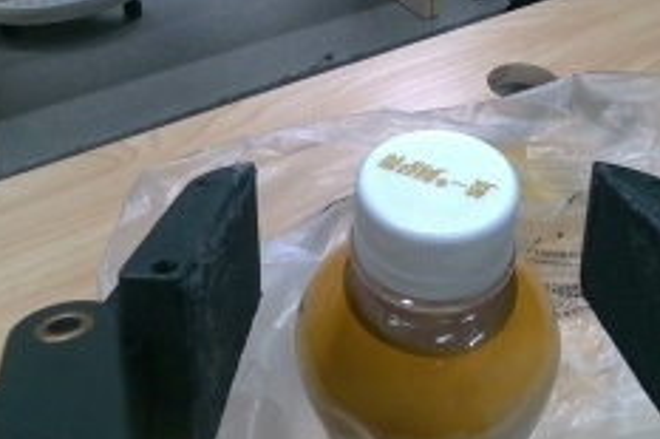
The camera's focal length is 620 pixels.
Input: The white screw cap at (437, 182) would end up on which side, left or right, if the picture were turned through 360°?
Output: right
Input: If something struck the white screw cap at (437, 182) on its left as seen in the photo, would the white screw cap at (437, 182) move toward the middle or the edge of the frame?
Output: the edge
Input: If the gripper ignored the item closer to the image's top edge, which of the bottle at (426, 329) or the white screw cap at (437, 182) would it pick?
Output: the bottle
